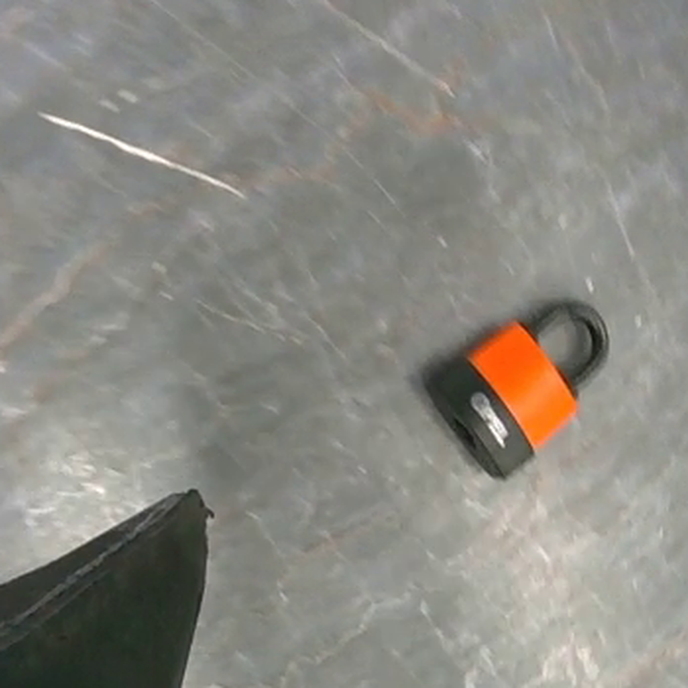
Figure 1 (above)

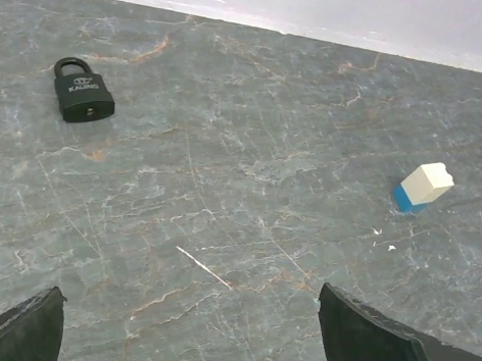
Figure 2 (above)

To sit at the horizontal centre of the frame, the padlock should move right.
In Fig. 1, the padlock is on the right.
